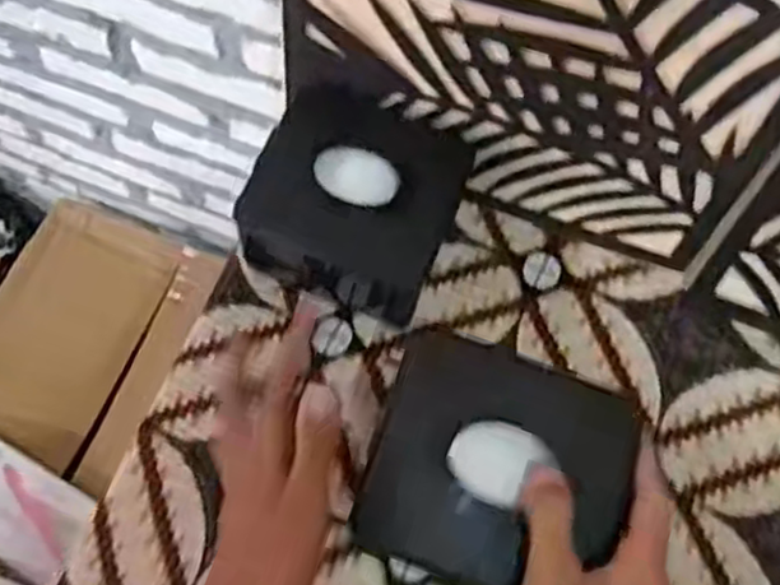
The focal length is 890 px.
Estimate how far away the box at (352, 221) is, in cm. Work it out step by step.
Endpoints: (394, 107), (308, 292)
Physical size: about 13.8 cm
Apparent size = sqrt((394 - 308)^2 + (292 - 107)^2) = 204 px
Distance = focal length * physical size / apparent size = 890 * 13.8 / 204 = 60.2 cm
